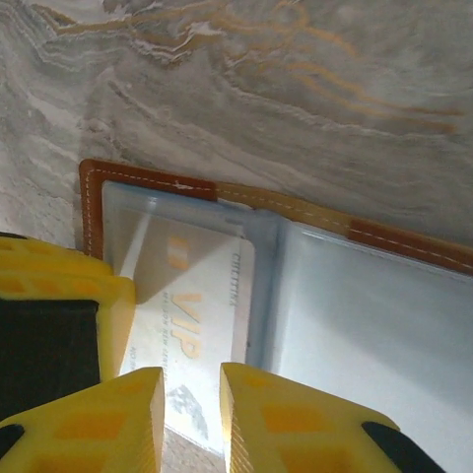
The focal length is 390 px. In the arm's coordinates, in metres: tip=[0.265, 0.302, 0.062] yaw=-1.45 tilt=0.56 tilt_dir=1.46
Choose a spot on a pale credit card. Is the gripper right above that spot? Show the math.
Pale credit card: pixel (190, 271)
Spot straight below the gripper: (245, 322)
Offset right in the picture ~ -0.020 m
Offset up in the picture ~ 0.012 m
Picture right, in the arm's axes = (cos(yaw), sin(yaw)) = (cos(-1.45), sin(-1.45)) = (0.121, -0.993)
Picture up, in the arm's axes = (-sin(yaw), cos(yaw)) = (0.993, 0.121)
Move = offset right * picture right + offset up * picture up = -0.020 * (0.121, -0.993) + 0.012 * (0.993, 0.121) = (0.009, 0.021) m
Goal = tip + move = (0.265, 0.302) + (0.009, 0.021) = (0.274, 0.323) m
Length of the move = sqrt(0.009**2 + 0.021**2) = 0.023 m
Lined up (within 0.02 m)? 0.023 >= 0.02, so no
